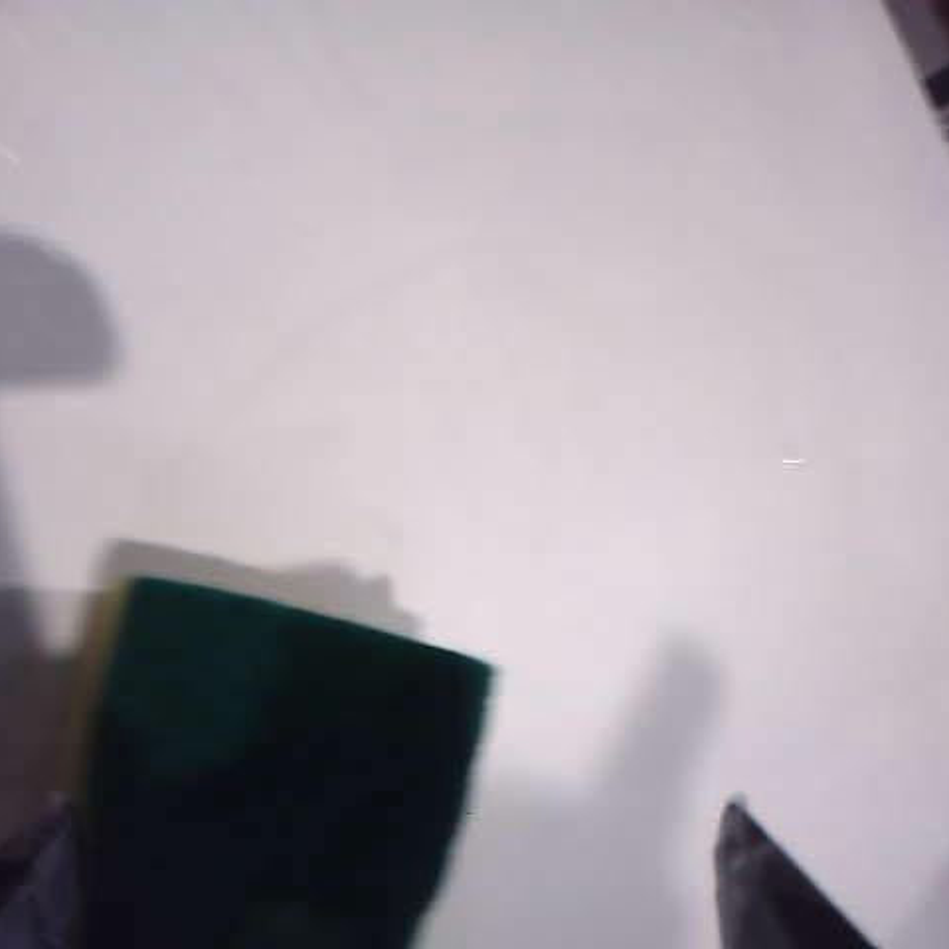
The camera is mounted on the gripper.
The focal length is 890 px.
the sponge at (279, 774) axial distance ahead of gripper	3.7 cm
required lateral move for the sponge at (279, 774)	left
